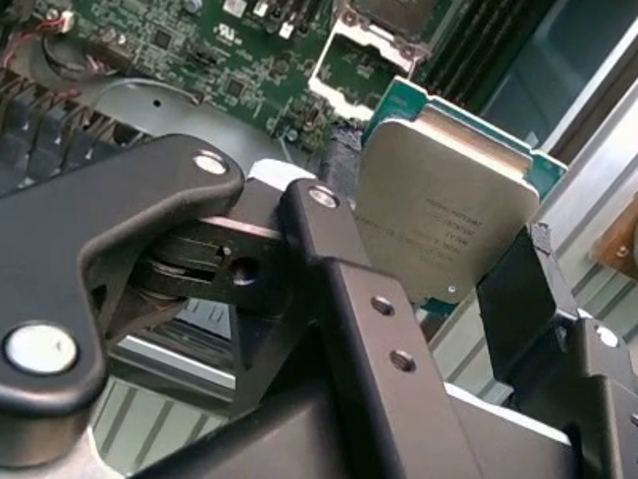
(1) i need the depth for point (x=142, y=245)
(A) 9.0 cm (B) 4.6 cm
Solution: A
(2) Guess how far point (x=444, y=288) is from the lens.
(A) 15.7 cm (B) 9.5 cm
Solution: A
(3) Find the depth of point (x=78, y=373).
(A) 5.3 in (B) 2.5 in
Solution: B
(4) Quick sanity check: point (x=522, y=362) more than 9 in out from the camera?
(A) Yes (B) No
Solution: B
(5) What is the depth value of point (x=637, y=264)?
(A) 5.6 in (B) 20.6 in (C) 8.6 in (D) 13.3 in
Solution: B
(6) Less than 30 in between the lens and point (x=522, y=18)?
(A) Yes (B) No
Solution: A
